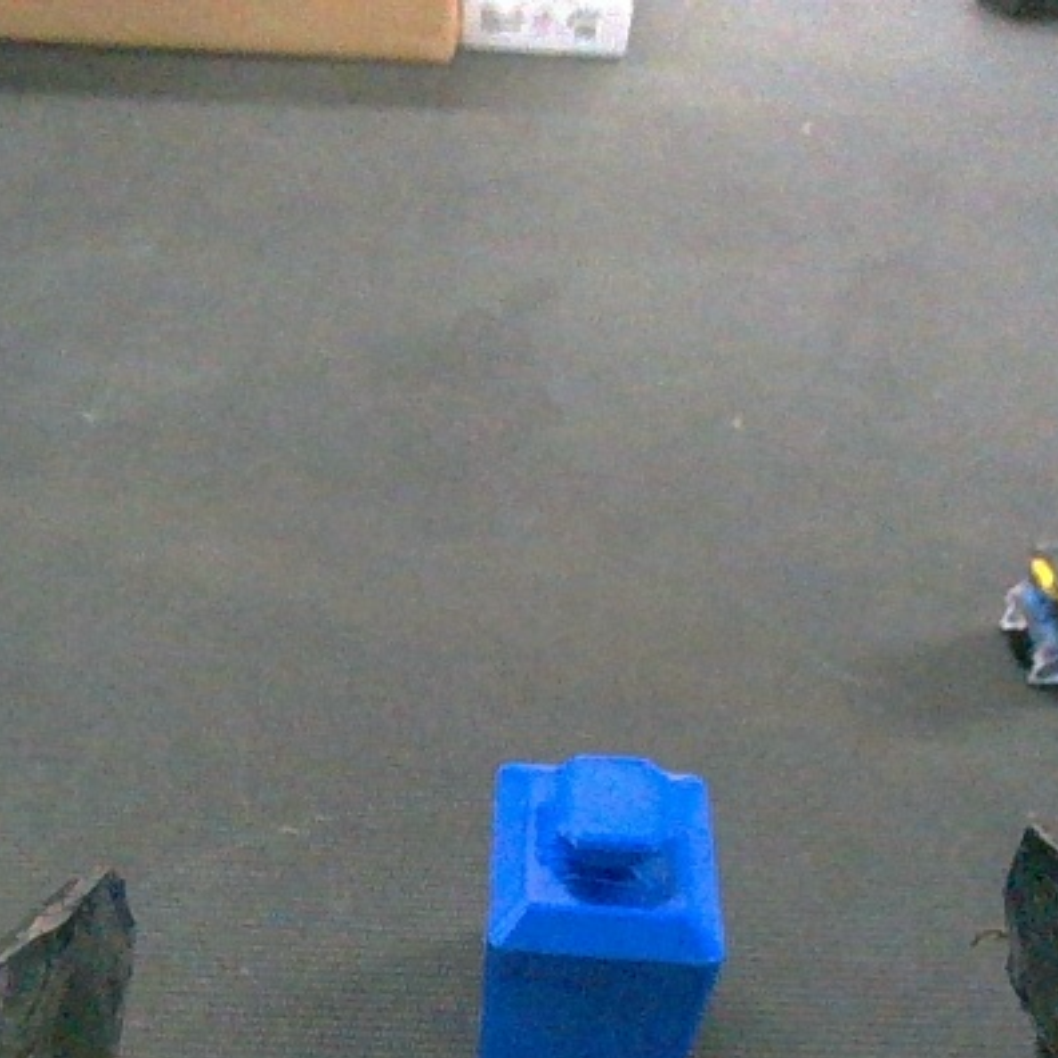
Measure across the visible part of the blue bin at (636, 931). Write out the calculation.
True size ≈ 4.5 cm
Endpoints: (489, 923), (726, 937)
Apparent size = √((726 − 489)² + (937 − 923)²) = 237 px
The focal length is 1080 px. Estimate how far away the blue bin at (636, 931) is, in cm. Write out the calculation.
Depth = focal length × true size / apparent size = 1080 × 4.5 / 237 = 20.5 cm
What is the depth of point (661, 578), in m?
0.39
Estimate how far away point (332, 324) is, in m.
0.53
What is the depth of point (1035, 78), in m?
0.89
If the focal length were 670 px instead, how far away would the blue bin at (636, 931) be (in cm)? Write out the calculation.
Depth = focal length × true size / apparent size = 670 × 4.5 / 237 = 12.7 cm
